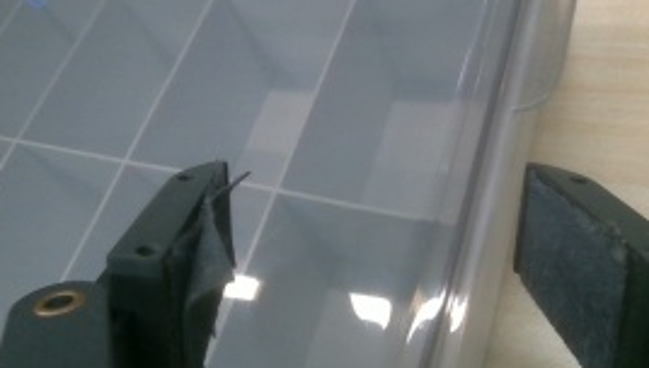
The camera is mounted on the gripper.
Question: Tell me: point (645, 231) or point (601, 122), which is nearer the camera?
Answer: Point (645, 231)

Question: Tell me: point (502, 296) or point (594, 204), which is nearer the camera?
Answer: Point (594, 204)

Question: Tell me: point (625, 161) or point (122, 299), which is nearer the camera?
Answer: Point (122, 299)

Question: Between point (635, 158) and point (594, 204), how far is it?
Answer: 11.7 centimeters

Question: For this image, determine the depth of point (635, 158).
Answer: 18.3 centimeters

